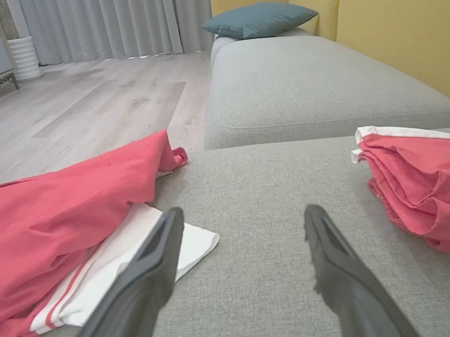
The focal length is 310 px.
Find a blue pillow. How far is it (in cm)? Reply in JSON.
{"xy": [263, 19], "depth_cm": 156.0}
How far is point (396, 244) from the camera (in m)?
0.255
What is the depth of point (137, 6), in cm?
322.7
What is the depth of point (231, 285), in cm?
23.7
